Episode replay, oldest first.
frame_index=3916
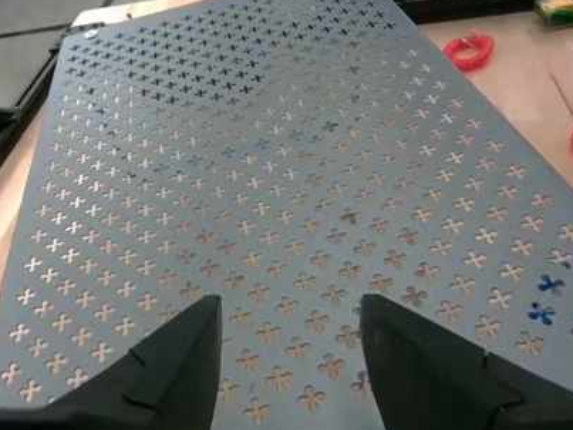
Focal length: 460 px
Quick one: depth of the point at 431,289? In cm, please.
15
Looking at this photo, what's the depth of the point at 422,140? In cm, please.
19
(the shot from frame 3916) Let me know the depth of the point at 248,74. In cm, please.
25
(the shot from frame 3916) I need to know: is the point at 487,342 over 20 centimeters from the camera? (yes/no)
No.
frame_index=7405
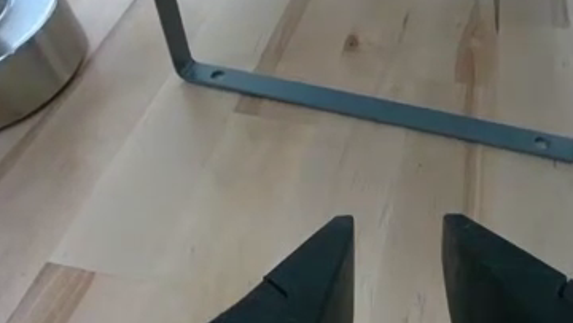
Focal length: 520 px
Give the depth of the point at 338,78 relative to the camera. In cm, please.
28
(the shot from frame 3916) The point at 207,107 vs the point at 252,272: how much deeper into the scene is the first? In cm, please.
7
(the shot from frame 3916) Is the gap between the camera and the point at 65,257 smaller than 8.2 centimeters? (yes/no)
No.
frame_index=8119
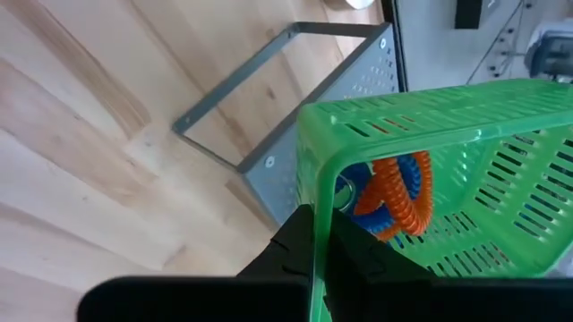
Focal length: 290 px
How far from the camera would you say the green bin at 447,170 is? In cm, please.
17
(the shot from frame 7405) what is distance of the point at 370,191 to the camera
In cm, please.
23
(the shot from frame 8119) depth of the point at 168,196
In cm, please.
33
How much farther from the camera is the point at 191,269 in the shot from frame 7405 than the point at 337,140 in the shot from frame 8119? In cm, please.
14
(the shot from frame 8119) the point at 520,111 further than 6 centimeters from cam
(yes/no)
Yes.
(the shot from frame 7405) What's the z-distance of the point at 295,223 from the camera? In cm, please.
22
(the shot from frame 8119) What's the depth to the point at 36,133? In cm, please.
23
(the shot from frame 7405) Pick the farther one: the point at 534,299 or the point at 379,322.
point at 379,322
